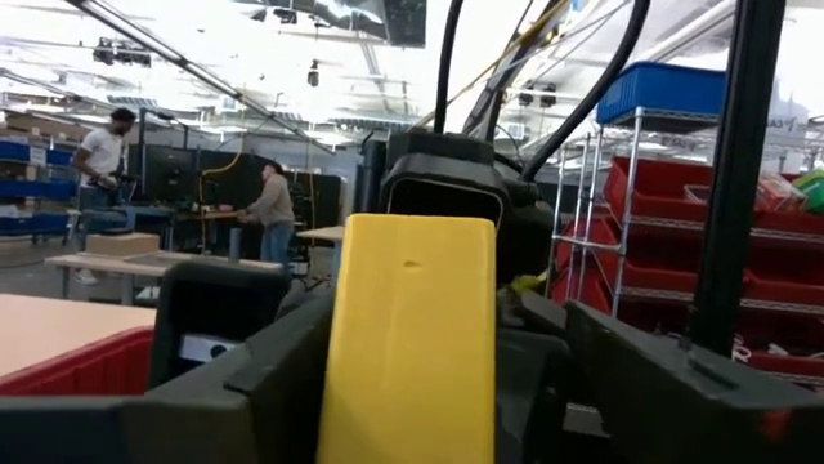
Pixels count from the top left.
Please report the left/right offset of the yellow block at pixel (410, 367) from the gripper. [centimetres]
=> My estimate is 1.1 cm to the left.
